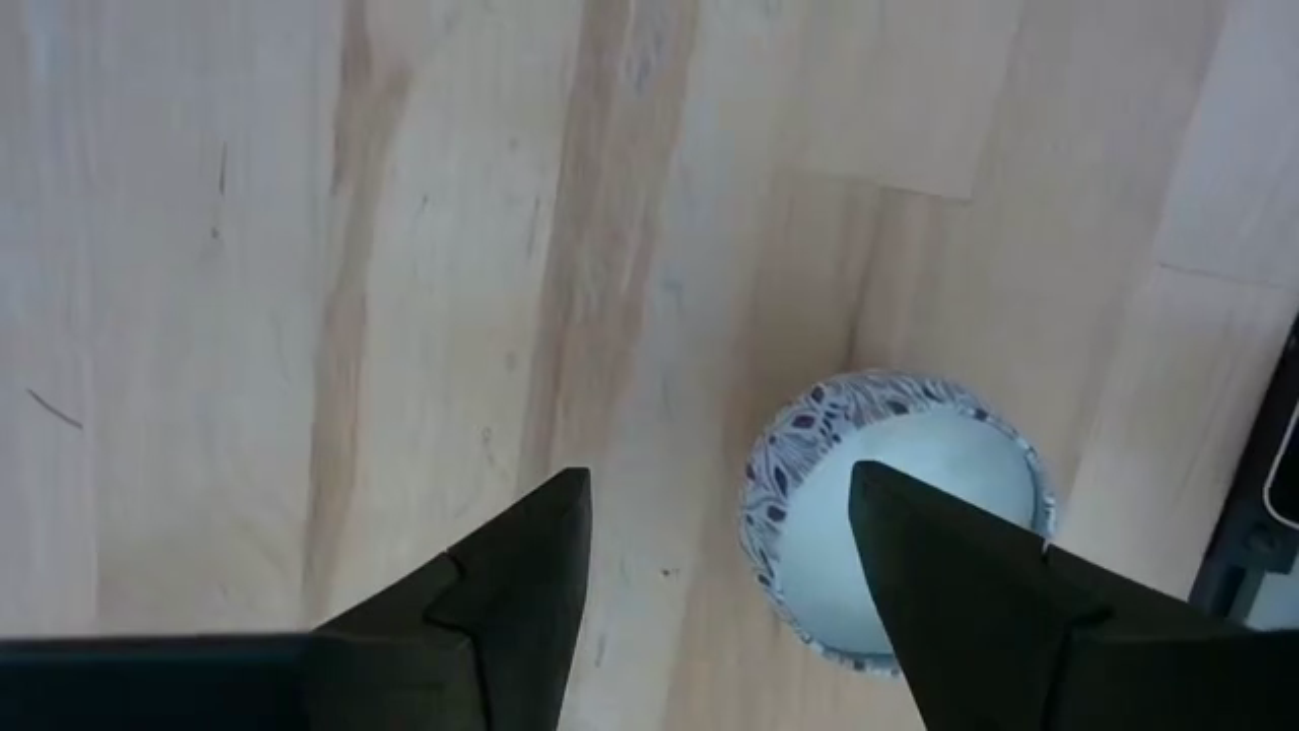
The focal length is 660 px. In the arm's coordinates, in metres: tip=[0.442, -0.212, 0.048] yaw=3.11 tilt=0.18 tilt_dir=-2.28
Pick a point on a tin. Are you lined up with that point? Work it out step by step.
Tin: at (910, 533)
Going straight down, the gripper lands at: (673, 410)
Error right in the picture ≈ 0.020 m
Error up in the picture ≈ 0.003 m
Picture right, in the arm's axes = (cos(yaw), sin(yaw)) = (cos(3.11), sin(3.11)) = (-1.000, 0.032)
Picture up, in the arm's axes = (-sin(yaw), cos(yaw)) = (-0.032, -1.000)
Move = error right × picture right + error up × picture up = 0.020 × (-1.000, 0.032) + 0.003 × (-0.032, -1.000) = (-0.020, -0.002) m
Goal = tip + move = (0.442, -0.212) + (-0.020, -0.002) = (0.422, -0.214) m
Distance to move = √((-0.020)² + (-0.002)²) = 0.02010 m
Lined up (within 0.02 m)? 0.02010 ≥ 0.02, so no
